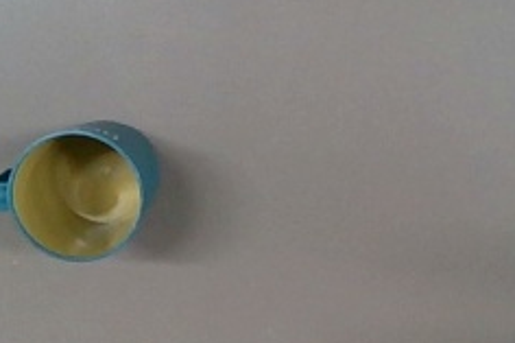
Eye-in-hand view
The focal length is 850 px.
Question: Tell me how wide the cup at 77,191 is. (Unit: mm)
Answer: The cup at 77,191 is approximately 103 millimeters in width.

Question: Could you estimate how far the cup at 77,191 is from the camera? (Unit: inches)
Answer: Measured from the camera, the cup at 77,191 is 24 inches away.

